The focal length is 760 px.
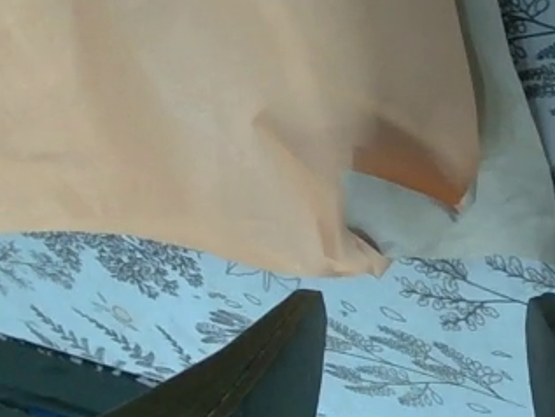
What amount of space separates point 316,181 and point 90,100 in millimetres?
64

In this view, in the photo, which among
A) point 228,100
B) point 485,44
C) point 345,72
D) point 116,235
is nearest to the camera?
point 485,44

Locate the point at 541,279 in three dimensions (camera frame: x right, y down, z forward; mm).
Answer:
(56, 15, 153)

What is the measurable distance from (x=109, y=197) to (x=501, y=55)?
134mm

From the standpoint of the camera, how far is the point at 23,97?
21.6cm

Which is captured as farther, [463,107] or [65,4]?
[65,4]

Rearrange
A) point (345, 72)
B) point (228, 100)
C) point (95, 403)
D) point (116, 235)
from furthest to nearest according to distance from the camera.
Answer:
point (95, 403) > point (116, 235) > point (228, 100) > point (345, 72)

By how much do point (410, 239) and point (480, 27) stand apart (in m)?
0.052

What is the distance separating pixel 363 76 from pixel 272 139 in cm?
3.3

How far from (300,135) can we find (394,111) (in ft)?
0.087

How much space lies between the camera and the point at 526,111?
12.8cm

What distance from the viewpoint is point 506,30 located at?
0.396 ft

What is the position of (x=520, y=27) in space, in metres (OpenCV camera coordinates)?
(0.040, -0.030, 0.119)

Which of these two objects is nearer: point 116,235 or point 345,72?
point 345,72

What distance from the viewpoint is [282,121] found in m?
0.166

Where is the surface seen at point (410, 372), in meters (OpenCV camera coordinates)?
(0.036, 0.045, 0.203)

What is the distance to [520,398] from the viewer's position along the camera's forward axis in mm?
185

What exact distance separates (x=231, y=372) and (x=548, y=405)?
0.053m

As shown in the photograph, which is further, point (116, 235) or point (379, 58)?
point (116, 235)

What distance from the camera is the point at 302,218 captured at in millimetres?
182

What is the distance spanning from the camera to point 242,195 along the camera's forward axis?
19.1cm

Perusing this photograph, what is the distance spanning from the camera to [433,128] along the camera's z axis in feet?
0.468

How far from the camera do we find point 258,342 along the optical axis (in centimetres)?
11.4
